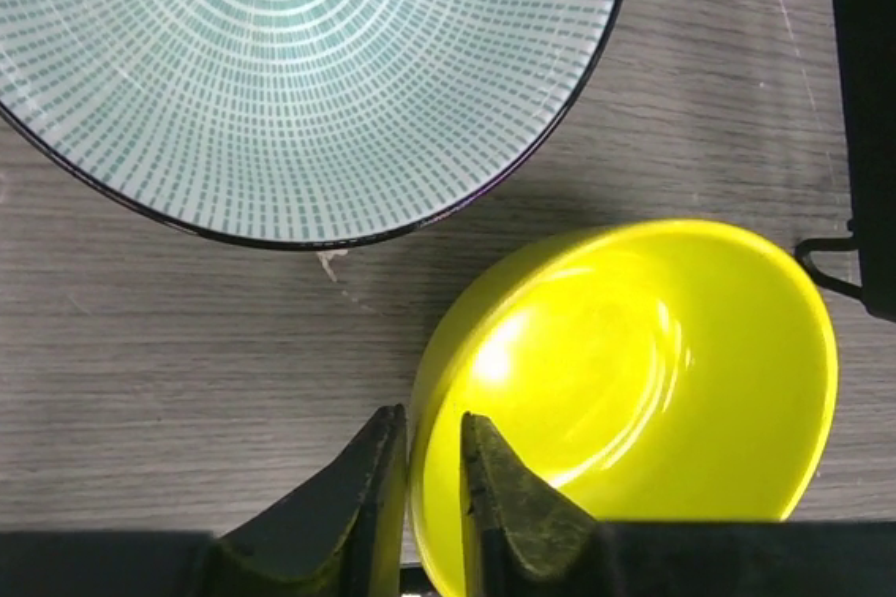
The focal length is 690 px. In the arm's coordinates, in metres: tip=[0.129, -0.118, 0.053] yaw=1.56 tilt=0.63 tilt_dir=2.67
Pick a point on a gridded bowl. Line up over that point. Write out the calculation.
Gridded bowl: at (289, 103)
Where the gripper would land: (380, 361)
Gap right in the picture ~ -0.025 m
Gap up in the picture ~ 0.067 m
Picture right, in the arm's axes = (cos(yaw), sin(yaw)) = (cos(1.56), sin(1.56)) = (0.011, 1.000)
Picture up, in the arm's axes = (-sin(yaw), cos(yaw)) = (-1.000, 0.011)
Move = gap right * picture right + gap up * picture up = -0.025 * (0.011, 1.000) + 0.067 * (-1.000, 0.011) = (-0.067, -0.024) m
Goal = tip + move = (0.129, -0.118) + (-0.067, -0.024) = (0.062, -0.142) m
Length of the move = sqrt((-0.067)**2 + (-0.024)**2) = 0.071 m
Lined up before moving (within 0.02 m)? 0.071 >= 0.02, so no
